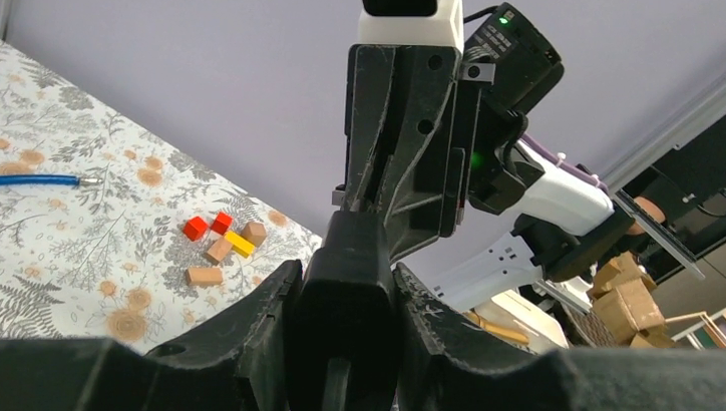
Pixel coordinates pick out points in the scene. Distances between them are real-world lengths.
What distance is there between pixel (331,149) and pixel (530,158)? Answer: 19.1 inches
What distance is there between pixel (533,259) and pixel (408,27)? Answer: 15.7 inches
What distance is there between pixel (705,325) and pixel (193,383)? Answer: 178.9 inches
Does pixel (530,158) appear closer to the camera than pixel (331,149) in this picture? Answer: Yes
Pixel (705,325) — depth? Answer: 138.1 inches
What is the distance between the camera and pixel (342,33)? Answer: 27.8 inches
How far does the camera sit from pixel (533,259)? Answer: 21.5 inches
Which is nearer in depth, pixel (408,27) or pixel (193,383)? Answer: Pixel (193,383)
